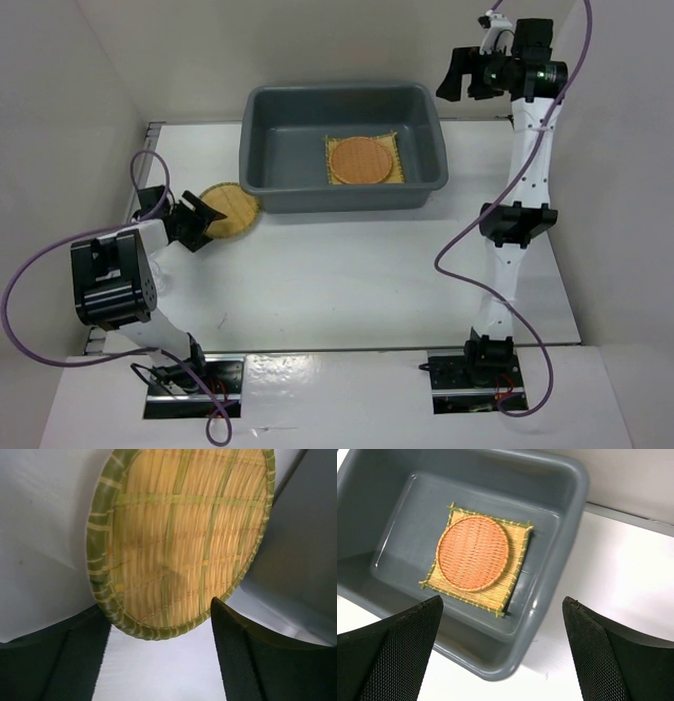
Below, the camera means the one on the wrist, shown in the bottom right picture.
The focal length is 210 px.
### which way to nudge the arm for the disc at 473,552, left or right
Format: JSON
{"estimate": "left"}

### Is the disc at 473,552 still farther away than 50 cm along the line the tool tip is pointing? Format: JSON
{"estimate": false}

